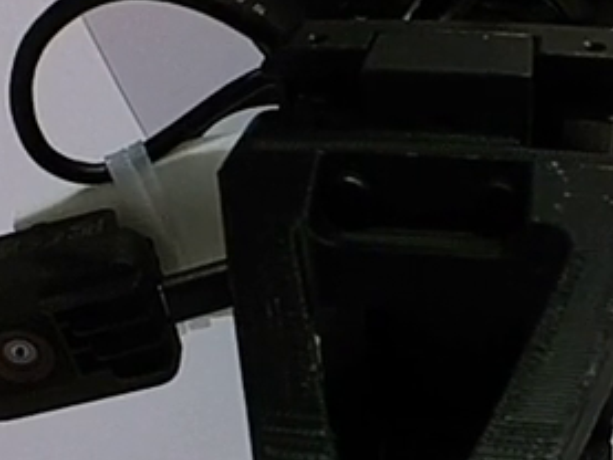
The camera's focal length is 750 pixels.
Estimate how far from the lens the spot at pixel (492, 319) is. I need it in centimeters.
10.4 centimeters.
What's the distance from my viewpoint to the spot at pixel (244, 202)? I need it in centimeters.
10.5 centimeters.
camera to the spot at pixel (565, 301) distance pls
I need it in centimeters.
8.6 centimeters.
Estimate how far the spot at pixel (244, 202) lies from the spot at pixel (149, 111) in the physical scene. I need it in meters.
0.701 meters.
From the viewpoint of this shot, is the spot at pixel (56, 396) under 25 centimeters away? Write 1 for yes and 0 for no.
1
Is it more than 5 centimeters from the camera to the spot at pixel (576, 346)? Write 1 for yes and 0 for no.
1
